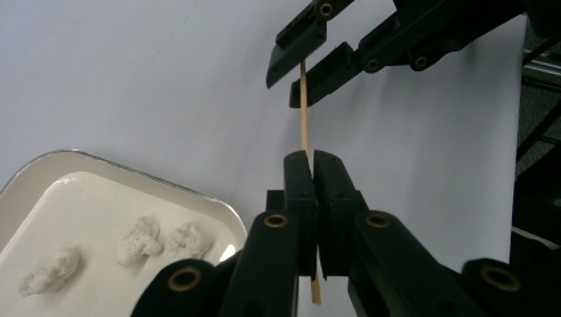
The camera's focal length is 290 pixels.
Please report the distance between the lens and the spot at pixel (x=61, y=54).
The range from the camera to the spot at pixel (x=61, y=54) is 23.1 cm.
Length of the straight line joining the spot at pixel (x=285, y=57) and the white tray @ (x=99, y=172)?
The spot at pixel (x=285, y=57) and the white tray @ (x=99, y=172) are 13.5 cm apart.
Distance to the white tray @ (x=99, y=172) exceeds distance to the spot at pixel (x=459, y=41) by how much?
The depth gap between the spot at pixel (x=459, y=41) and the farther white tray @ (x=99, y=172) is 4.9 cm.
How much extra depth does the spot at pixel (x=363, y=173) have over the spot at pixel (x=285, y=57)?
The depth offset of the spot at pixel (x=363, y=173) relative to the spot at pixel (x=285, y=57) is 4.1 cm.
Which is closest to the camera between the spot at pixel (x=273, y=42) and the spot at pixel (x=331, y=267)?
The spot at pixel (x=273, y=42) and the spot at pixel (x=331, y=267) differ in depth, and the closer of them is the spot at pixel (x=331, y=267).
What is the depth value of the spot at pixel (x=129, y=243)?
The spot at pixel (x=129, y=243) is at a depth of 15.5 cm.
